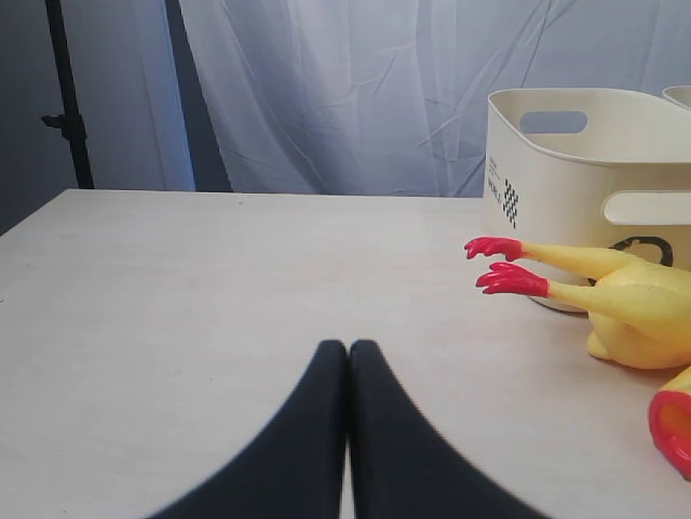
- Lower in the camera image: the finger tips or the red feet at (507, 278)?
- The finger tips
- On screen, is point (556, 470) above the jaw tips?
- No
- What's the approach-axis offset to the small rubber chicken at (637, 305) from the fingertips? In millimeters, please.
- 215 millimeters
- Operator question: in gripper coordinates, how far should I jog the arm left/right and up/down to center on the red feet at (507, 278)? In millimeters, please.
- Right by 107 millimeters, down by 80 millimeters
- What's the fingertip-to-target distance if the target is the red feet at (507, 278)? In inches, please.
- 10.2 inches
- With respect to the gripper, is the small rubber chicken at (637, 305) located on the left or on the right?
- Right
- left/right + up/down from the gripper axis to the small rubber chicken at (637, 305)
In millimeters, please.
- Right by 192 millimeters, down by 96 millimeters
